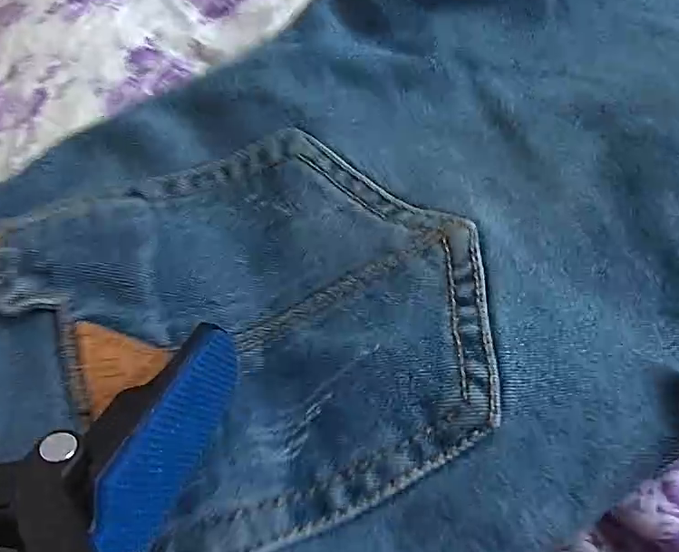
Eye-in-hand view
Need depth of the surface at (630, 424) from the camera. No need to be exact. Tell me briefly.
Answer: The z-distance from the camera to the surface at (630, 424) is 10 cm.
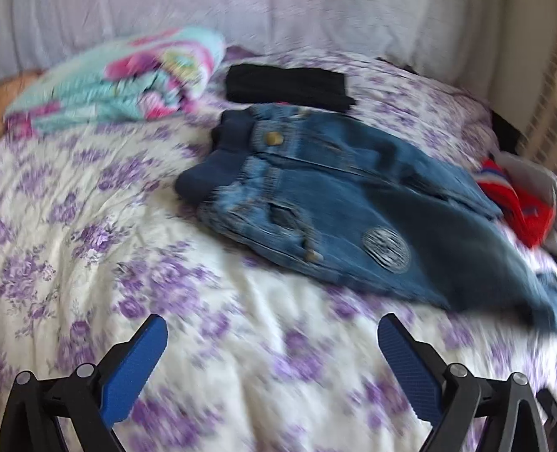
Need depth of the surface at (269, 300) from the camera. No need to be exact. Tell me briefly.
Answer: The z-distance from the camera to the surface at (269, 300) is 17 cm.
